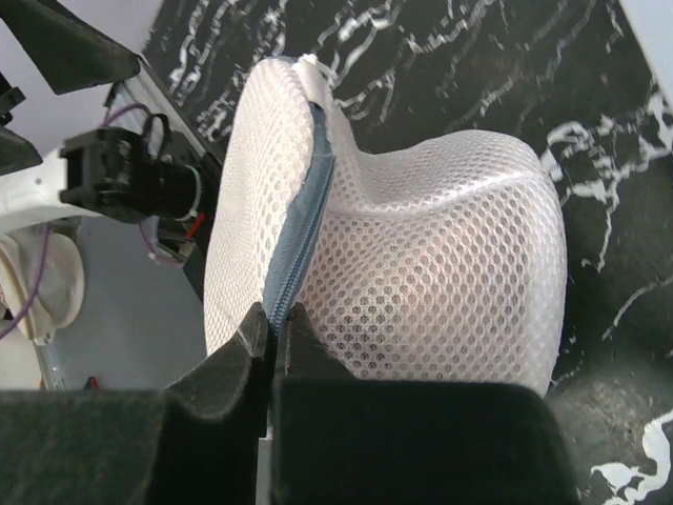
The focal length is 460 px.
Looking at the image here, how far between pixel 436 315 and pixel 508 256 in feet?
0.11

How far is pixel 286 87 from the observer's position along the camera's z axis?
5.84 inches

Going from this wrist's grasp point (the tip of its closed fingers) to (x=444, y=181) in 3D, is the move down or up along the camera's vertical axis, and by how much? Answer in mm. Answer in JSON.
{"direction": "up", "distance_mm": 43}

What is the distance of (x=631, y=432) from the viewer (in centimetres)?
25.9

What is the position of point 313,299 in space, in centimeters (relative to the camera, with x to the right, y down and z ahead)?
(-0.7, 1.4, 13.9)

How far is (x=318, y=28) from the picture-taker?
1.411ft

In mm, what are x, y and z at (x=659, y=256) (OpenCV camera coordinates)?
(174, 2, 259)

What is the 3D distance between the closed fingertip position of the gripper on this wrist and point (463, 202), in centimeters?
7.0

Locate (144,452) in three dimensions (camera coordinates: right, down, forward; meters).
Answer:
(-0.013, 0.014, 0.030)

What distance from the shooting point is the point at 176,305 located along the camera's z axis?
543mm

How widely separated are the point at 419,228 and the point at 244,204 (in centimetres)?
5.8

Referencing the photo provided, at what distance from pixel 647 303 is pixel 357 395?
0.28 m

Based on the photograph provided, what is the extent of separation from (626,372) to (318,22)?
375 mm

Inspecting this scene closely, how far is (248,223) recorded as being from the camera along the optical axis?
0.14 metres

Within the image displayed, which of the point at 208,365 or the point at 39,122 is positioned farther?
the point at 39,122

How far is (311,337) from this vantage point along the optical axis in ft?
0.35

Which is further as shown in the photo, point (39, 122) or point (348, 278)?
point (39, 122)

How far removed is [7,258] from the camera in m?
0.63

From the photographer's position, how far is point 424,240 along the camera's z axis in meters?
0.15

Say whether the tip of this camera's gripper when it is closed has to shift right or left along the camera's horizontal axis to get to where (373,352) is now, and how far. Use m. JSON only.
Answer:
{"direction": "right", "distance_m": 0.031}

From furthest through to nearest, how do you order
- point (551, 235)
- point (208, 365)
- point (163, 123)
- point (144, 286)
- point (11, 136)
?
point (144, 286) → point (163, 123) → point (11, 136) → point (551, 235) → point (208, 365)

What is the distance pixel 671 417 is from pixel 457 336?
17.9 cm

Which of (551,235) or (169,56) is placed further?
(169,56)

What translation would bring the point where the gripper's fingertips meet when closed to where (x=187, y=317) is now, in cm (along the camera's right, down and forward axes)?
(-15.7, 5.7, 37.8)

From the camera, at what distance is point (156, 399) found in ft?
0.10

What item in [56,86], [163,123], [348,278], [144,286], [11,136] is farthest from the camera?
[144,286]

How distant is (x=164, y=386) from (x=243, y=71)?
0.39 metres
